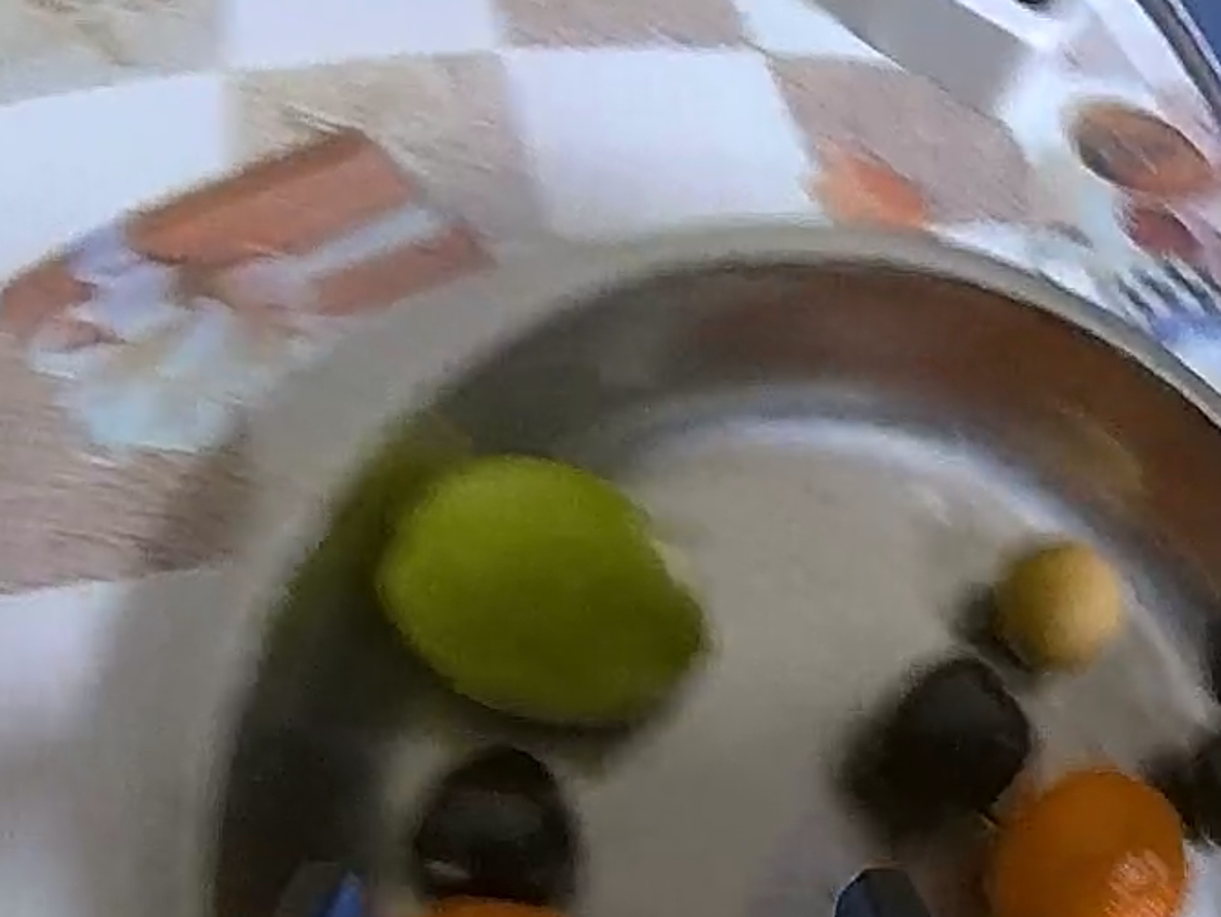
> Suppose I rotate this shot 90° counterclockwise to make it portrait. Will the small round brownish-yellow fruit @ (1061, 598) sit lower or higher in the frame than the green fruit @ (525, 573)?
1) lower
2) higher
2
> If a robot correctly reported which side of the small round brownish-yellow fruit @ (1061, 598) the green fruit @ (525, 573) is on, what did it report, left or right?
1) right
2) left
2
